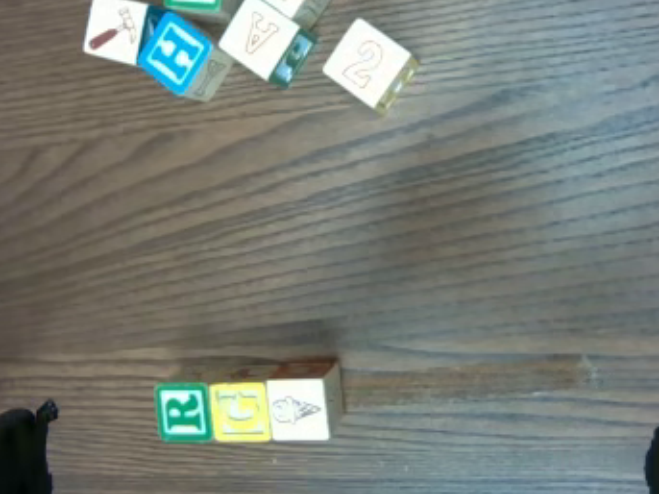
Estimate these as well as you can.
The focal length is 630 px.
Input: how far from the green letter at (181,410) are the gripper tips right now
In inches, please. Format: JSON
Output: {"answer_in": 9.7}
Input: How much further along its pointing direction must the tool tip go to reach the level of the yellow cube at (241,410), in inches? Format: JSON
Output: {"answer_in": 6.6}
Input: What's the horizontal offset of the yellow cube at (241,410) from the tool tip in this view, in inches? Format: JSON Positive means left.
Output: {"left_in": 2.4}
